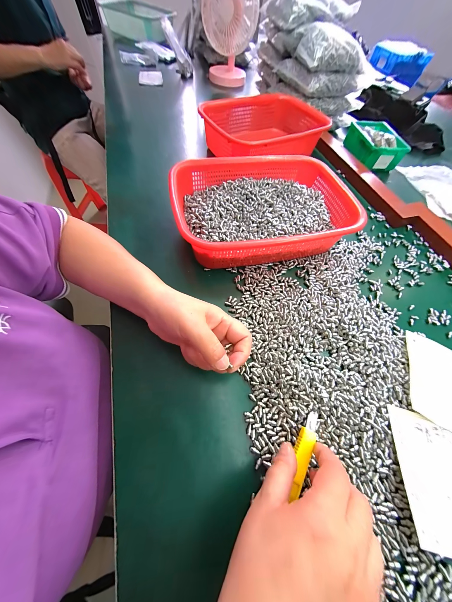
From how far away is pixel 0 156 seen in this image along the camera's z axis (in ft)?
3.158

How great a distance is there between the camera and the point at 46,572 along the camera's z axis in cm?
14.8

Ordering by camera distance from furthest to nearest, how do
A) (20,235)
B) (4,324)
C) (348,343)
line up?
1. (348,343)
2. (20,235)
3. (4,324)

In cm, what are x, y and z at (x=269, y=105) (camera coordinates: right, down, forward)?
(11.5, -52.1, 51.2)

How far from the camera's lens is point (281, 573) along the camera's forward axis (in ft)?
0.357

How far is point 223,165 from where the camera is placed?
34.3 cm

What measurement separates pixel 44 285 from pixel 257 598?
1.067 ft

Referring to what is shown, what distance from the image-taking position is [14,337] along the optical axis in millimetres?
174

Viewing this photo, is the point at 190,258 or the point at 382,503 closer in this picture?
the point at 382,503

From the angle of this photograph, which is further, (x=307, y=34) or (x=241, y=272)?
(x=307, y=34)

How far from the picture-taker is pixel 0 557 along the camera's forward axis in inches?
5.07

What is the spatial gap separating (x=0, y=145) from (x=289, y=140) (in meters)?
1.394

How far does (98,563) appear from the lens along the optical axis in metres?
0.301

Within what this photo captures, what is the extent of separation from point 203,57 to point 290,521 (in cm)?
136.7

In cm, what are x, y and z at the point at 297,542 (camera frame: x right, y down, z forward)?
(4.3, 14.6, 11.6)

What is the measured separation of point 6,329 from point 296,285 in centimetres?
34.0

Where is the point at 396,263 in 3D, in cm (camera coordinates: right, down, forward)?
(30.7, -6.8, 34.5)

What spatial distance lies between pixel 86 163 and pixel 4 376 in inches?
36.39

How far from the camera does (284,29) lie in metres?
0.504

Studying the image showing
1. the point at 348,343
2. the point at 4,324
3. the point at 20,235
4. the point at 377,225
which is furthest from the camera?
the point at 377,225

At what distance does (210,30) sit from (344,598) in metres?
1.440

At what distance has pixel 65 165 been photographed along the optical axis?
790 millimetres

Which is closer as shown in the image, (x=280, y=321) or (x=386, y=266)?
(x=280, y=321)
